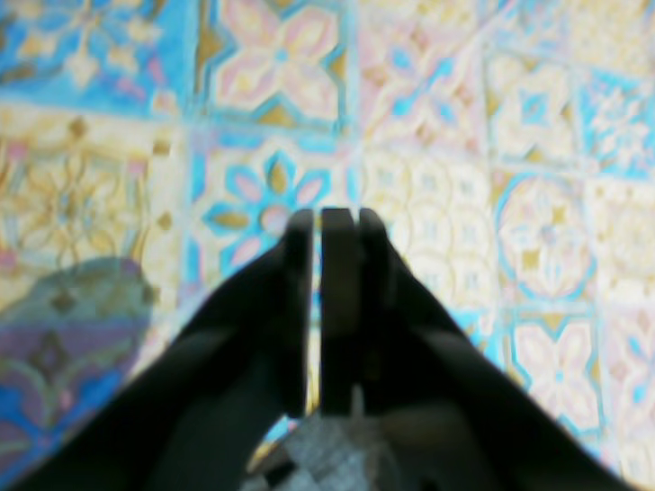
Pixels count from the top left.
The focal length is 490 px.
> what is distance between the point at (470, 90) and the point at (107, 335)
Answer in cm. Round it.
Approximately 26 cm
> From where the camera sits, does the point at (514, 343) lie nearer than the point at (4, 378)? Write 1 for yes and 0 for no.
0
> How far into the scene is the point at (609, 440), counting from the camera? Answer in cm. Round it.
Approximately 30 cm
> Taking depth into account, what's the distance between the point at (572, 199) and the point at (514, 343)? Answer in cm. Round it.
Approximately 12 cm
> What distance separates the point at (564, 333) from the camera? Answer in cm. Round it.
Approximately 30 cm
